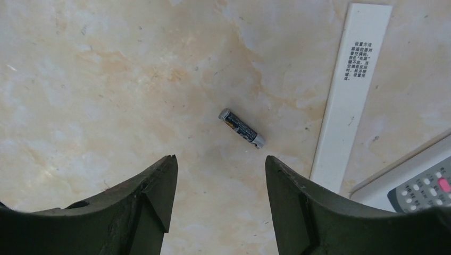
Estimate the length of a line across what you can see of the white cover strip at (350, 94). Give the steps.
Actual size ≈ 2.9 cm
Opposite edges: (329, 89), (365, 99)
Size in pixels = √((365 - 329)² + (99 - 89)²) = 37 px
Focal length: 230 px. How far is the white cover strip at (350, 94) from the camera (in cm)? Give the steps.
Distance from the camera = focal length × actual size / size in pixels = 230 × 2.9 / 37 = 18.0 cm
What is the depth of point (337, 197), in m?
0.08
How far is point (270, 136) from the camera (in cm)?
19.0
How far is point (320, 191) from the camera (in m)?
0.09
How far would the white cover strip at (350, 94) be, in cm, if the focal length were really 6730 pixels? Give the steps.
Distance from the camera = focal length × actual size / size in pixels = 6730 × 2.9 / 37 = 527.5 cm
